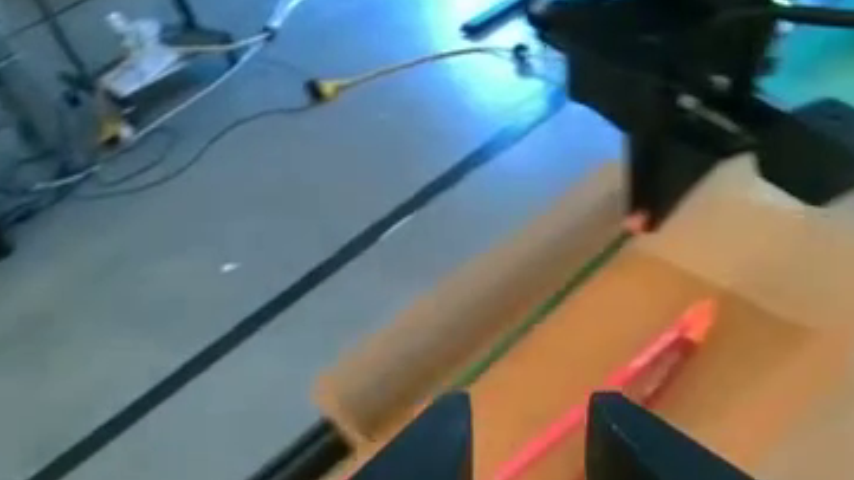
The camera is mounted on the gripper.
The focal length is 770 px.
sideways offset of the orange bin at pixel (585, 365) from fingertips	Right: 0.066 meters
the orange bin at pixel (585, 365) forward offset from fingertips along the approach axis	0.330 meters
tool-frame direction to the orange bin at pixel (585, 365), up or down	Down
